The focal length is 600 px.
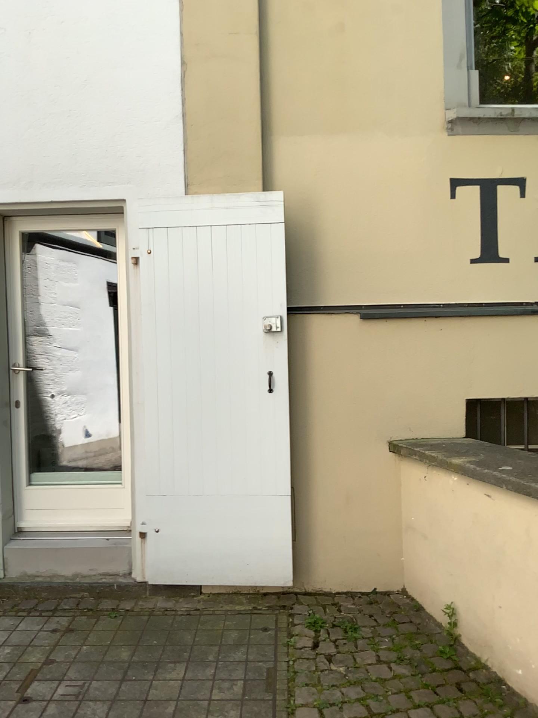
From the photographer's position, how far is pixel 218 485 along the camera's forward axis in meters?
3.13

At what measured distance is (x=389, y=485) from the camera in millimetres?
3293

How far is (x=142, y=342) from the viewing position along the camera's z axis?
3162mm

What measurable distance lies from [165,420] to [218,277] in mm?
802

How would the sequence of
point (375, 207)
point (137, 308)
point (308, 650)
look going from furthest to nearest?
1. point (375, 207)
2. point (137, 308)
3. point (308, 650)

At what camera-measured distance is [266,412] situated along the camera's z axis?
122 inches

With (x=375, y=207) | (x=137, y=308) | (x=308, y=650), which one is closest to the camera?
(x=308, y=650)

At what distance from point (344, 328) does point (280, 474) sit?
86 cm

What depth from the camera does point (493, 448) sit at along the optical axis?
2.81m

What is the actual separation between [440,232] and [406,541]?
1.73 metres

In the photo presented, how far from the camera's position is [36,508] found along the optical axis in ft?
11.4

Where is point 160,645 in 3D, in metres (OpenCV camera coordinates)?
(-0.51, 1.32, 2.74)

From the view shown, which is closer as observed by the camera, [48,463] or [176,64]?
[176,64]

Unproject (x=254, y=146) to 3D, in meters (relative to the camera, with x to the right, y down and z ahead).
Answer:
(-0.08, -1.14, 3.23)

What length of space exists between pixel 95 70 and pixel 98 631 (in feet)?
9.45

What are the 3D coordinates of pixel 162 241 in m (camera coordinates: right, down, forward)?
(-0.56, -0.61, 3.13)

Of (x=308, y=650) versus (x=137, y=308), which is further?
(x=137, y=308)

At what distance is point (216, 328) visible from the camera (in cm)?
311

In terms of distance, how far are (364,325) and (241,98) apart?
1399 mm

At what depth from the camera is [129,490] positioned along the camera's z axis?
338 centimetres

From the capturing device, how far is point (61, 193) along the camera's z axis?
3.22m

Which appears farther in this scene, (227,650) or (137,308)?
(137,308)

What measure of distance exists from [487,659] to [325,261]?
2100 mm
